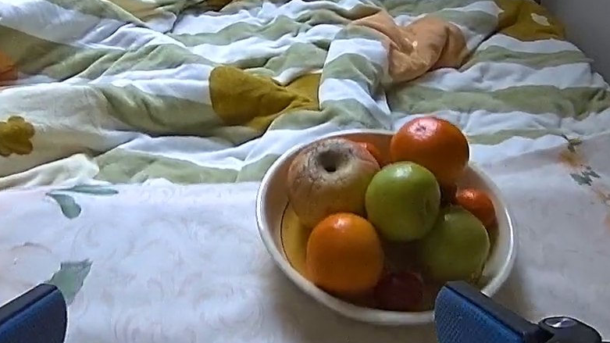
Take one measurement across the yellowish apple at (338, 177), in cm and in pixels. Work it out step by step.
True span: about 6.8 cm
Endpoints: (287, 193), (379, 165)
Span in pixels = sqrt((379 - 287)^2 + (193 - 165)^2) = 96 px
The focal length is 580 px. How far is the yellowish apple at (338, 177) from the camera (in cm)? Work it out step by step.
Depth = focal length * true span / span in pixels = 580 * 6.8 / 96 = 41.1 cm
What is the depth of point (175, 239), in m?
0.44
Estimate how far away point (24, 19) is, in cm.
91.1
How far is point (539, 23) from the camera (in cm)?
114.9
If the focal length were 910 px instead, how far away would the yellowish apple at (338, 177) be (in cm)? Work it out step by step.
Depth = focal length * true span / span in pixels = 910 * 6.8 / 96 = 64.5 cm
